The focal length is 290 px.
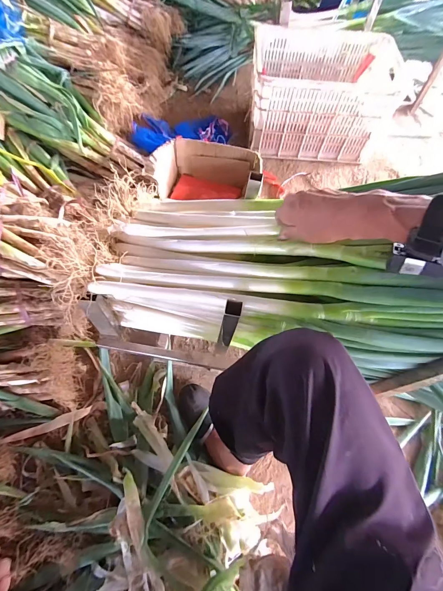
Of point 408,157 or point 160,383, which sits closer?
point 160,383

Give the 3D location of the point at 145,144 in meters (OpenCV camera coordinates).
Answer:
(-0.300, -0.596, 1.152)

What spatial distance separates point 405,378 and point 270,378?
0.348 m

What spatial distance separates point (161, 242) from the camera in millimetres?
537

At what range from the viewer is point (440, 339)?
39.9 cm

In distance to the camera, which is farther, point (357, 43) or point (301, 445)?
point (357, 43)

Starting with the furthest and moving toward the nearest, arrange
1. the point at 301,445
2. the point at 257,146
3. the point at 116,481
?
the point at 257,146, the point at 116,481, the point at 301,445

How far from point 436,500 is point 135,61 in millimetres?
1995

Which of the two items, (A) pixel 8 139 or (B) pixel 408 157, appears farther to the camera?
(B) pixel 408 157

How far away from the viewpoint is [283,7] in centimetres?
123.8

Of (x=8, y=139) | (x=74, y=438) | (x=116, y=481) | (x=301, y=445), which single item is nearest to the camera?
(x=301, y=445)

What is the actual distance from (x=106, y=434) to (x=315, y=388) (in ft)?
2.188

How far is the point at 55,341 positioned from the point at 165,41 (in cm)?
169.3

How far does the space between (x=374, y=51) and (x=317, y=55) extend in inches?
9.81

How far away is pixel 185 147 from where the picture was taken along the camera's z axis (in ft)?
3.464

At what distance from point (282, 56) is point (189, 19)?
104.4 centimetres

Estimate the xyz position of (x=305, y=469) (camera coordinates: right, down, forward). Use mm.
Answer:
(99, 203, 342)

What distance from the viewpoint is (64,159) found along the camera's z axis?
117.2cm

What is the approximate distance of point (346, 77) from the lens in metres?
1.406

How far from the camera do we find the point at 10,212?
0.907m

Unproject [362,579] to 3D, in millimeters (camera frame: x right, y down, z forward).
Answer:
(151, 304, 313)

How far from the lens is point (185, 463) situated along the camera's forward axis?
67.6 cm

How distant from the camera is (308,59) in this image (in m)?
1.399
